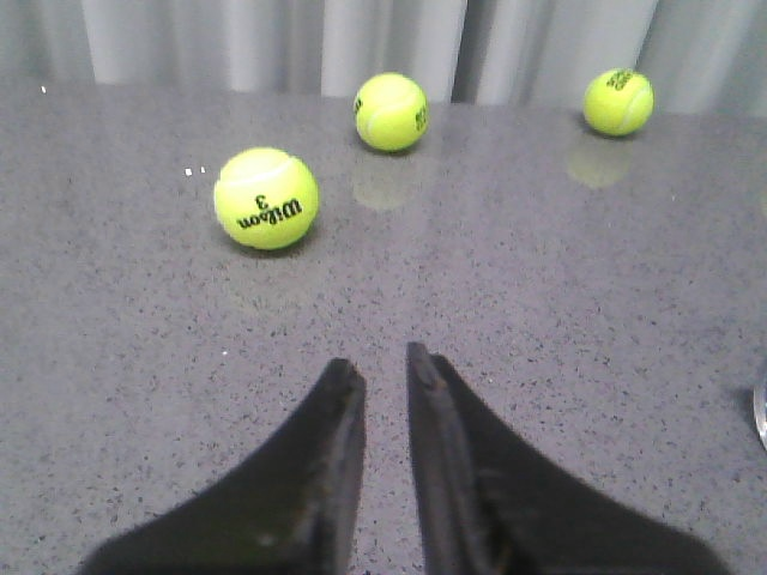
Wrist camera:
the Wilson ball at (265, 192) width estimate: 67 millimetres
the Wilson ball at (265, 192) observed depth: 375 millimetres
